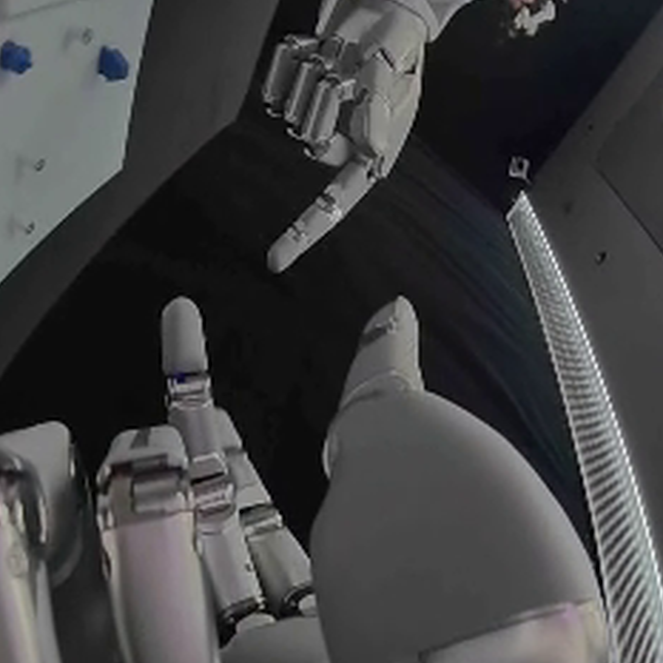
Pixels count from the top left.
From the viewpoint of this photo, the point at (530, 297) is 212 centimeters away.
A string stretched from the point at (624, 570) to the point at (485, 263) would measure 137 centimeters.
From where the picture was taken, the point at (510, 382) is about 130 centimeters away.
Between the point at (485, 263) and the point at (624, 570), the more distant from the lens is the point at (485, 263).
